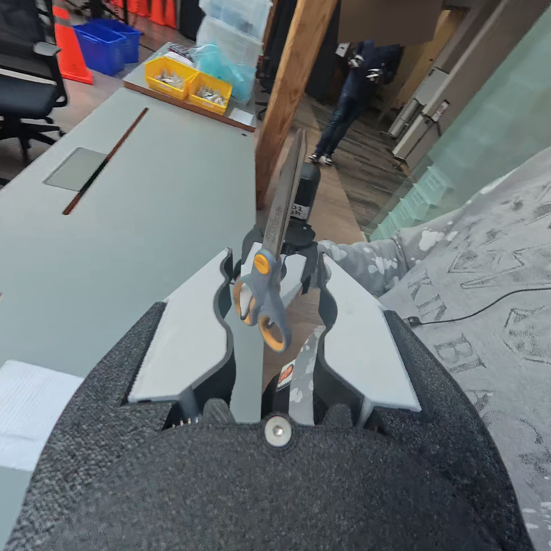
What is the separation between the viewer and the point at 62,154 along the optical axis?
0.832m

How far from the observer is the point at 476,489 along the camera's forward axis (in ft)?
0.152

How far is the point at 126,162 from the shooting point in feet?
3.026

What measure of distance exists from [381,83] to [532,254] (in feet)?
11.283

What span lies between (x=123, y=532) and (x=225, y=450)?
0.019m

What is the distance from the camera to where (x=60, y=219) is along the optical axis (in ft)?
2.176

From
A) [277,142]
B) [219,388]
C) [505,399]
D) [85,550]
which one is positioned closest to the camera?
[85,550]

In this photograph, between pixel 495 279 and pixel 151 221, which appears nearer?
pixel 495 279

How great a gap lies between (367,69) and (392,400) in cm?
349.3

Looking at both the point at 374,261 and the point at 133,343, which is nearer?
the point at 133,343

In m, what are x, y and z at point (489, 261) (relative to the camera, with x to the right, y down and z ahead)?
(0.197, -0.012, 0.219)

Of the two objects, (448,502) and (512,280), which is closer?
(448,502)

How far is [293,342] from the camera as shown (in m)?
1.552

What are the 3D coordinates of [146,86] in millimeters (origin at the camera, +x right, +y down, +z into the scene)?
(-717, -1042, 1326)

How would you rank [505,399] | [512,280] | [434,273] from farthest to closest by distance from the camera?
[434,273] → [512,280] → [505,399]

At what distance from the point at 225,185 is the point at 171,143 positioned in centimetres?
34.4

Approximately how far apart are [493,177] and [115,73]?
4253mm

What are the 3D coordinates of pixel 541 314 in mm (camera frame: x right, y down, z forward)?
(194, 28, 173)

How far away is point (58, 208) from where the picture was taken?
0.687 meters

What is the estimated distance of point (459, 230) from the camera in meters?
0.272

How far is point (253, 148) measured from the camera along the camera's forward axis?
138.7cm

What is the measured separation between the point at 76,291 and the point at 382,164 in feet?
17.347

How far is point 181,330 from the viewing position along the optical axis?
81 millimetres
